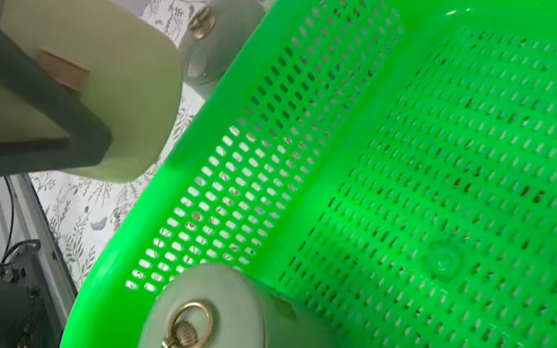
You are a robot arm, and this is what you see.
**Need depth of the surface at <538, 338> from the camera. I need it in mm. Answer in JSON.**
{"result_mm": 216}

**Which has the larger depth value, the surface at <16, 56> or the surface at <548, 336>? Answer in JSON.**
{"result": "surface at <548, 336>"}

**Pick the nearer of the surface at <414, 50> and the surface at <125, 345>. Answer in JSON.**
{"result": "surface at <125, 345>"}

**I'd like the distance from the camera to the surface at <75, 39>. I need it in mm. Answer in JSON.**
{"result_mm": 163}

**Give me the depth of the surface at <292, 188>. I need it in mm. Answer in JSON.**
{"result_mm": 308}

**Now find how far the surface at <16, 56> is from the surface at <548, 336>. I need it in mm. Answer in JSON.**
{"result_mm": 248}

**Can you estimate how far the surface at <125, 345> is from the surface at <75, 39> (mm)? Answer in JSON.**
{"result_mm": 167}

